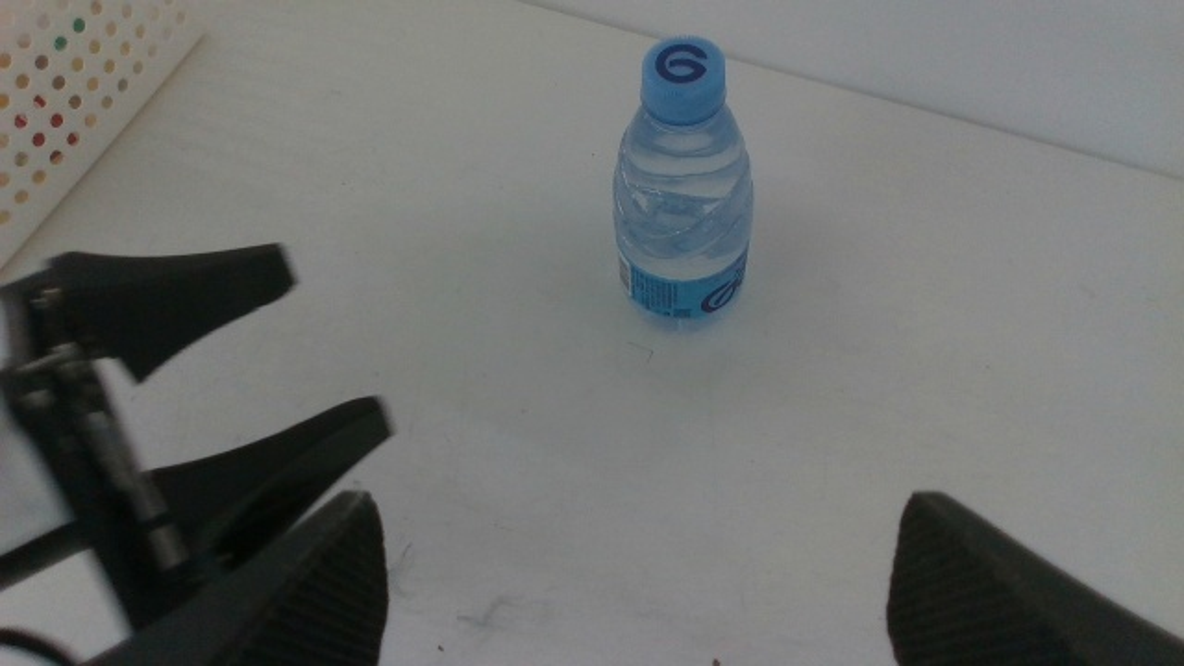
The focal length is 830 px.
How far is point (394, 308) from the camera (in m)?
0.465
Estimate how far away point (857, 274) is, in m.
0.460
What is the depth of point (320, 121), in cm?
53.7
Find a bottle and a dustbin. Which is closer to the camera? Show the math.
Bottle: at (685, 195), depth ≈ 35.6 cm
Dustbin: at (74, 74), depth ≈ 49.7 cm
Compare the depths: 35.6 < 49.7
Answer: bottle
